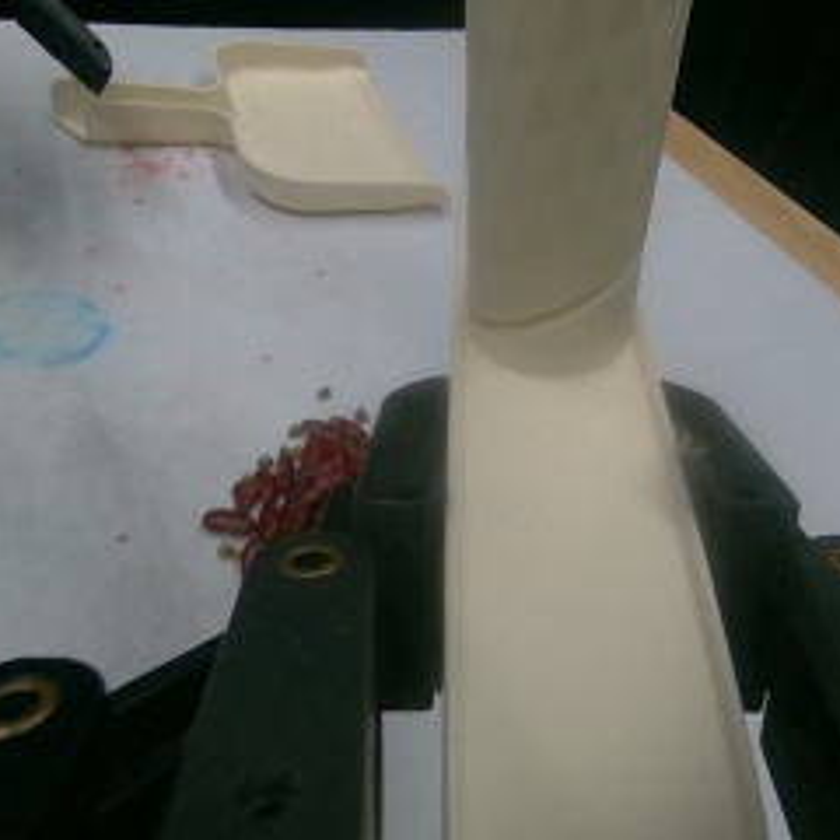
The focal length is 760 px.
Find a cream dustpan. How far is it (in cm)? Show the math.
Location: (288, 110)
Edges: (64, 127), (397, 127)
Span in the image = 397 - 64 = 333 px
Physical span ≈ 17.9 cm
Distance = focal length · physical span / span in the image = 760 · 17.9 / 333 = 40.9 cm
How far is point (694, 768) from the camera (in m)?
0.066
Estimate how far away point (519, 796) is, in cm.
6.5
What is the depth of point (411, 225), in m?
0.390
